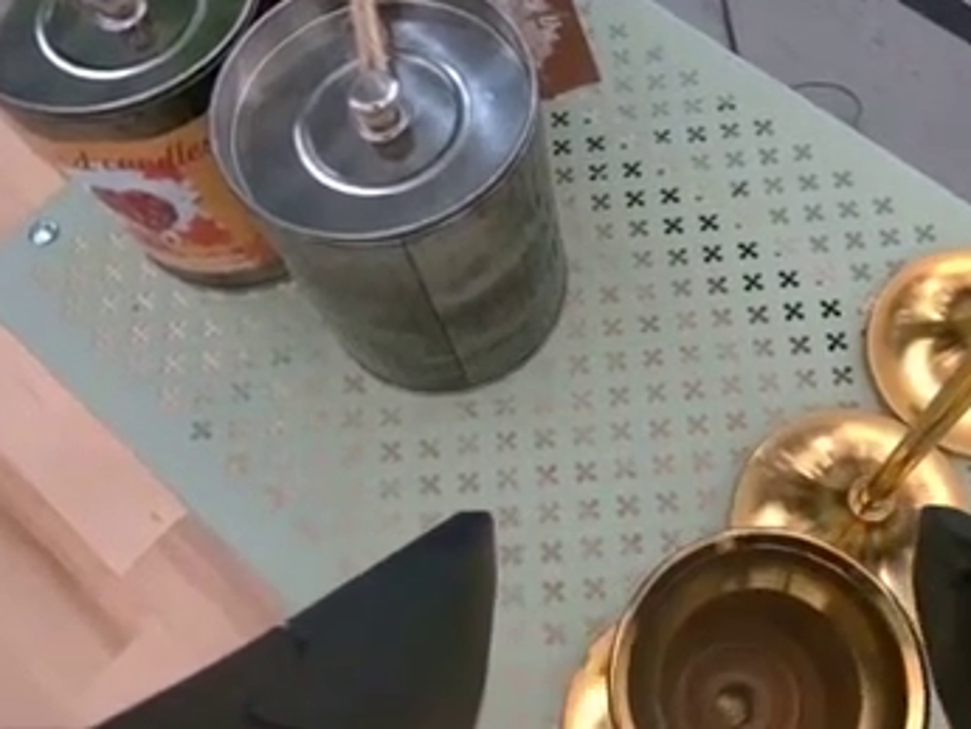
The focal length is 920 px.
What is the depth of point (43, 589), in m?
0.41
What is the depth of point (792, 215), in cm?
29.6
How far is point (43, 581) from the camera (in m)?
0.41
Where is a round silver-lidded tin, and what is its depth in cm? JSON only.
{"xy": [389, 170], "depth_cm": 20.7}
